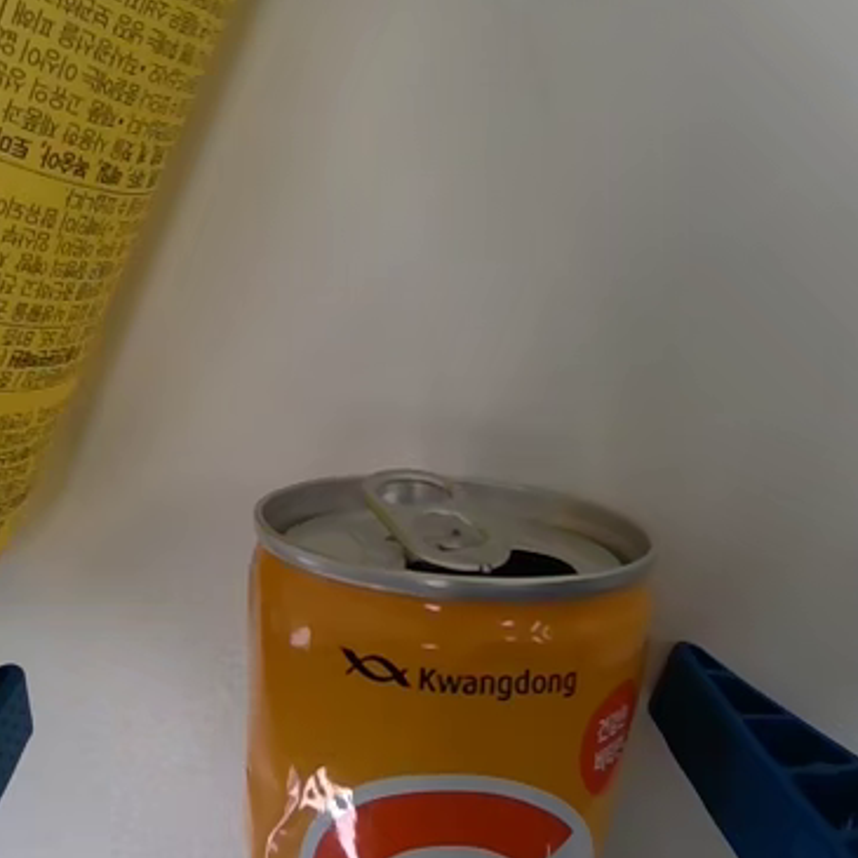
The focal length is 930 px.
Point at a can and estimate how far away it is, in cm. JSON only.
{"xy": [438, 835], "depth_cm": 9.9}
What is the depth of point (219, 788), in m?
0.18
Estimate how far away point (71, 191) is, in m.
0.13
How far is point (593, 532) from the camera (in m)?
0.14
